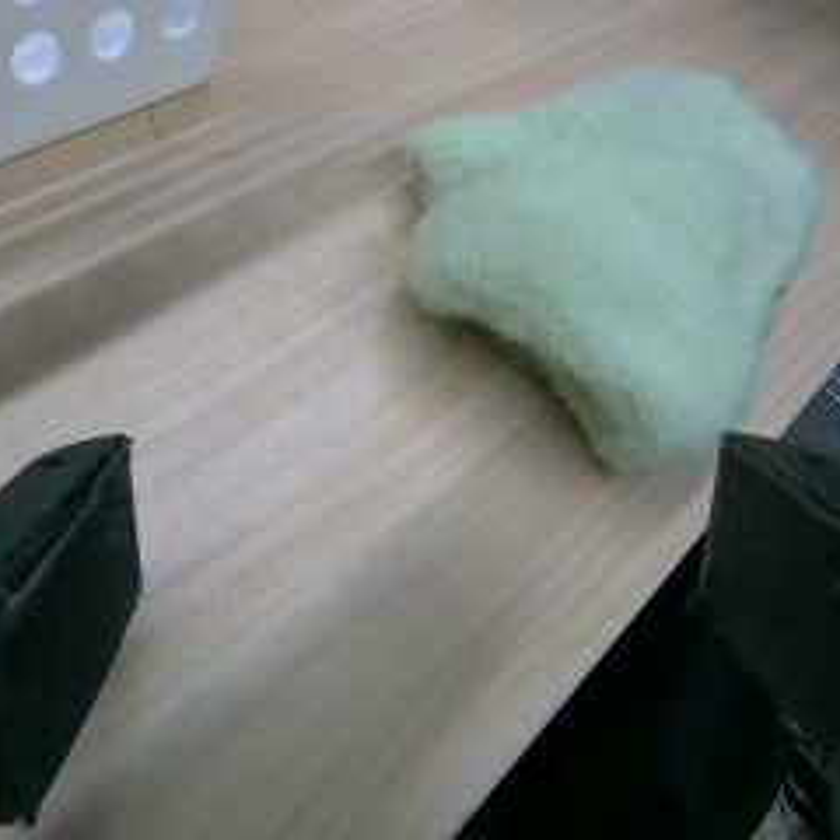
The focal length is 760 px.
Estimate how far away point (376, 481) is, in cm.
12.7
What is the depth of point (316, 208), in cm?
15.6
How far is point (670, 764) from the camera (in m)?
0.188
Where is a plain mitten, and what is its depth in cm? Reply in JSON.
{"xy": [617, 236], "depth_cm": 13.3}
